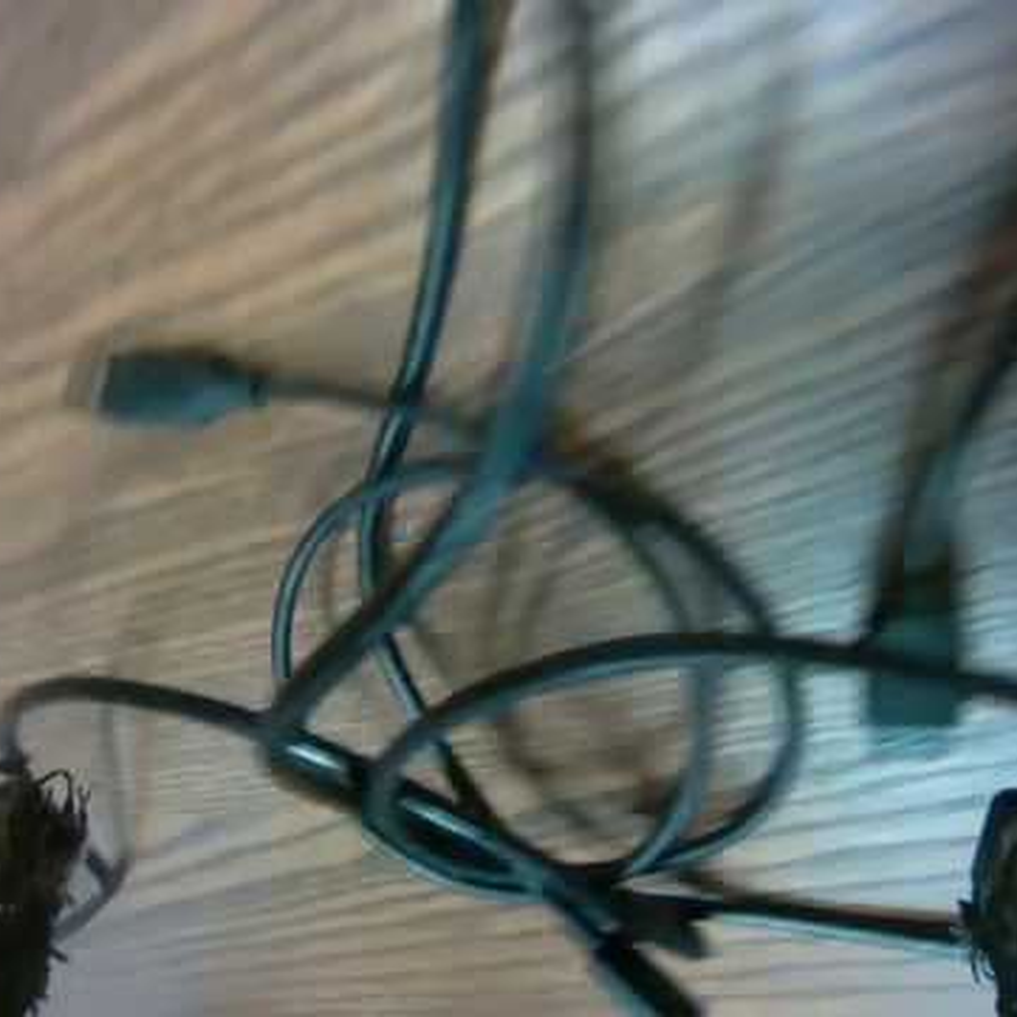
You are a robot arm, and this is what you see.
The width across the small plug at (151, 385) works out to 17 mm.
Judging by eye, the small plug at (151, 385) is 192 mm from the camera.
